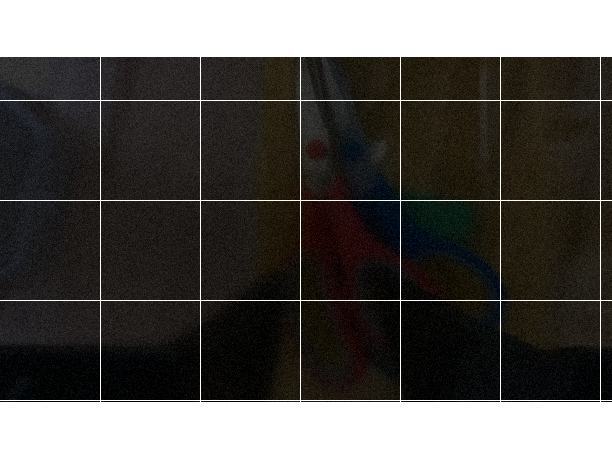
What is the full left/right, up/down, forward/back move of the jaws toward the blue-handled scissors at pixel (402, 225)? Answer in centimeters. Right: 3 cm; up: 1 cm; forward: 3 cm
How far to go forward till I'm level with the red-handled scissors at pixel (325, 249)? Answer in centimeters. 2 cm
